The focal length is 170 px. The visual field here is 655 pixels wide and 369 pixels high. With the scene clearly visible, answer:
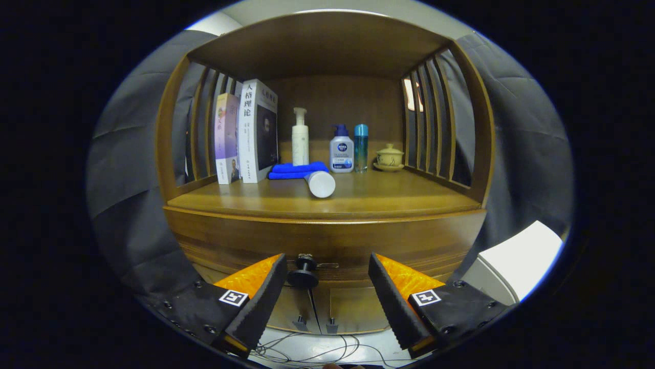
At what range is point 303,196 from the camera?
9.62 inches

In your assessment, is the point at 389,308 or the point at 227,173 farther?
the point at 227,173

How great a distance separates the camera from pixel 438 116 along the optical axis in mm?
278

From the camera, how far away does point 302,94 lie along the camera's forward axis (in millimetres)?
453

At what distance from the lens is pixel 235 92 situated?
382 millimetres

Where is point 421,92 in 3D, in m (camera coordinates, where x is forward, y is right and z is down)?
(0.319, 0.236, -0.298)

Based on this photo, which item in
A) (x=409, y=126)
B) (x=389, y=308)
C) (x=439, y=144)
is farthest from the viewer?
(x=409, y=126)

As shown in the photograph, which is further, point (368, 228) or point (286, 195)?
point (286, 195)

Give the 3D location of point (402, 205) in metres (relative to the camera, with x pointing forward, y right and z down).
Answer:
(0.201, 0.091, 0.020)

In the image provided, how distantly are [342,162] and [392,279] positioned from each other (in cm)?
35.1

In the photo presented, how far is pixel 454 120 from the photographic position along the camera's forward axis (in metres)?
0.235

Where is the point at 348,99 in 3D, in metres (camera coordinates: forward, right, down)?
(0.460, 0.055, -0.338)

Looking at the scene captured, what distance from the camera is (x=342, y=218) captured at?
0.184m

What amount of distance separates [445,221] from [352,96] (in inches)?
19.29

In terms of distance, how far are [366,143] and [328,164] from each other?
146mm

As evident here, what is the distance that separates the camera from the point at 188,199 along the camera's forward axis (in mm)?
216

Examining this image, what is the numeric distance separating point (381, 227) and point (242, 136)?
32.1 cm

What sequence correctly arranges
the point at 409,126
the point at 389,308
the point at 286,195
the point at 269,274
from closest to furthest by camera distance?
the point at 389,308 → the point at 269,274 → the point at 286,195 → the point at 409,126

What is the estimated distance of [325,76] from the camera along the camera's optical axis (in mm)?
434

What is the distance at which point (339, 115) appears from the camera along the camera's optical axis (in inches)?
18.73

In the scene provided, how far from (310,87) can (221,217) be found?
1.666 feet

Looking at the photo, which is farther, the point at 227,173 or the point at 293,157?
the point at 293,157

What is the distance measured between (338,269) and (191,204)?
0.249m
